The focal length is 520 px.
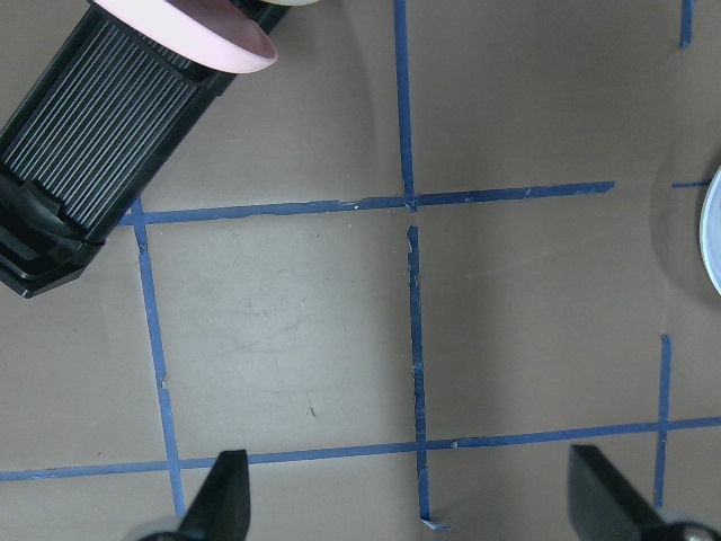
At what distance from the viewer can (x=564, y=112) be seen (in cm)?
44.9

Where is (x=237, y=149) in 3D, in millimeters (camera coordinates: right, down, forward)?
(-108, -105, 446)

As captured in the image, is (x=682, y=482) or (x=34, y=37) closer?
(x=34, y=37)

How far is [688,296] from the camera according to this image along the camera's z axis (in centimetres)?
48.6

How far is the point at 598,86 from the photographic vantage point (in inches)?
17.56

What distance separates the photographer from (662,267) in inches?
18.88

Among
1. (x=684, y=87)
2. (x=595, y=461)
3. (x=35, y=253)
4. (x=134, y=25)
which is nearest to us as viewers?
(x=595, y=461)

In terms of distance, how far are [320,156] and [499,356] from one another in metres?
0.248

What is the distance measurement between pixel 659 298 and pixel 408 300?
0.234 m

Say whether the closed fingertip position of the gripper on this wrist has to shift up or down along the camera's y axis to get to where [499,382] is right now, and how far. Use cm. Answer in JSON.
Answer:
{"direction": "down", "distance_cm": 4.7}

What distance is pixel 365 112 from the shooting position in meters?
0.444

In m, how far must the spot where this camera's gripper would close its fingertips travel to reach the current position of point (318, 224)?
0.322

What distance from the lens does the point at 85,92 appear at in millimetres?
420

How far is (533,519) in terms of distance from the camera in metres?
0.528

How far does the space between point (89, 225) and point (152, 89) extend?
0.126 metres

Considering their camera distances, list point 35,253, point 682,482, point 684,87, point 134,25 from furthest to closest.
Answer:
point 682,482 > point 684,87 > point 35,253 > point 134,25

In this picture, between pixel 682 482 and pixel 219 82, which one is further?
pixel 682 482

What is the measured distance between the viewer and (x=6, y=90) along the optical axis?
0.427 meters

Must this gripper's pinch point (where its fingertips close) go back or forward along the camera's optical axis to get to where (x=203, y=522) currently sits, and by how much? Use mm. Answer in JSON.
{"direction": "back", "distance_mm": 49}

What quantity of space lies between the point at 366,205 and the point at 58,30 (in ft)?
0.942

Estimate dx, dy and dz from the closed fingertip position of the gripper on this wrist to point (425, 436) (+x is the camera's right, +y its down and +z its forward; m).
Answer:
(0.047, 0.101, 0.346)

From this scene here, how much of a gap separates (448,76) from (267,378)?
0.313 m

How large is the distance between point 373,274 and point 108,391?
0.269m

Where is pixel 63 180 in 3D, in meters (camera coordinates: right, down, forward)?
(-0.249, -0.076, 0.433)

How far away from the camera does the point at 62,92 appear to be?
16.54 inches

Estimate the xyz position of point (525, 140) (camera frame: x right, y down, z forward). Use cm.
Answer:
(14.0, -11.5, 45.3)

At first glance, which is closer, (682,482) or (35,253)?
(35,253)
